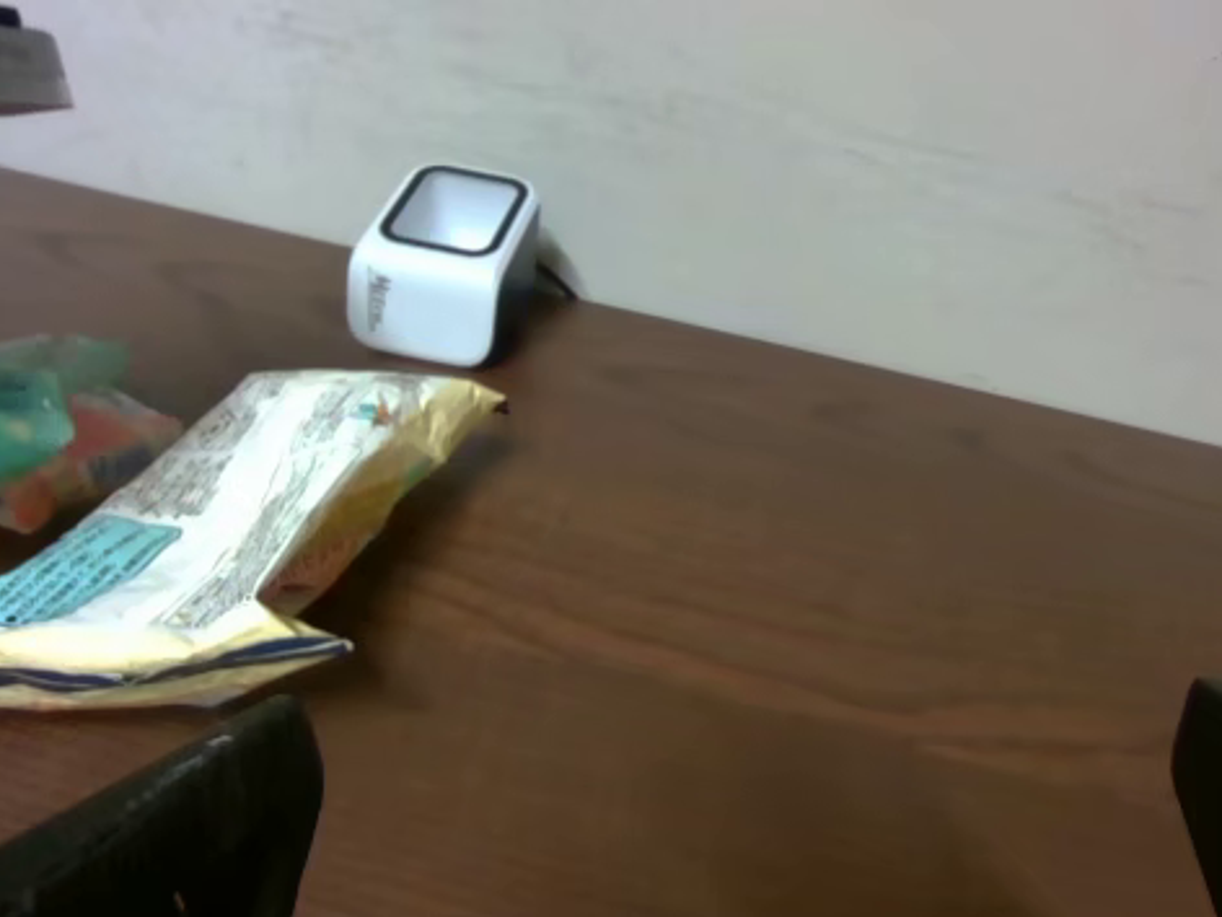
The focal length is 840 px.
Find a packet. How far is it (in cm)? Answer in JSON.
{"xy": [138, 620], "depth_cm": 24.5}
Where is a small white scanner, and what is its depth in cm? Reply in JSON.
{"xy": [444, 260], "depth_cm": 48.3}
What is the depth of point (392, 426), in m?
0.33
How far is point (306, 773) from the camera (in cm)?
9.1
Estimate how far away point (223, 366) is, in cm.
46.0
